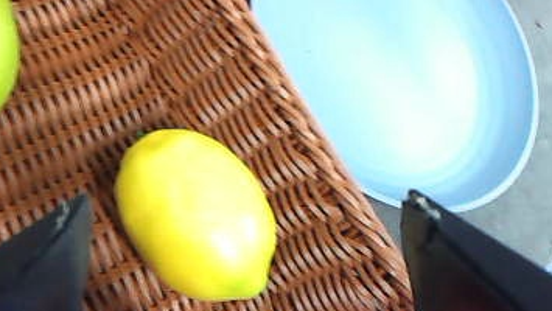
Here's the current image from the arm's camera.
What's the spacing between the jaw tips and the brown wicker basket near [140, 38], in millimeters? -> 231 millimeters
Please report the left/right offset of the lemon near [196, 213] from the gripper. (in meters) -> 0.020 meters left
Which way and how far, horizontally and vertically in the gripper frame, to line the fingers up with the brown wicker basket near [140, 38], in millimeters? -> 54 millimeters left, then 35 millimeters down
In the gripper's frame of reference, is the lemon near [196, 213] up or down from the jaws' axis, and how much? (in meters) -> 0.075 meters down
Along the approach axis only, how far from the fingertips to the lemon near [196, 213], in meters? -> 0.122 meters
